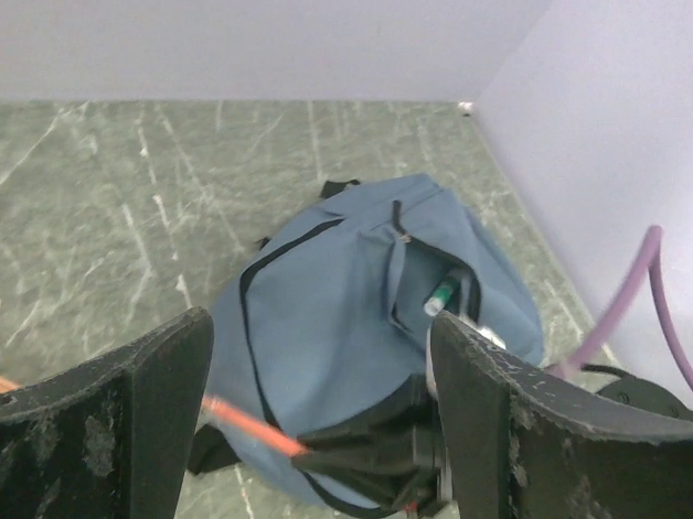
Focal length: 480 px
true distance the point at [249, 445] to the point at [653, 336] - 25.9 inches.
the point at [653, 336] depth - 29.5 inches.
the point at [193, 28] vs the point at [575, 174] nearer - The point at [193, 28].
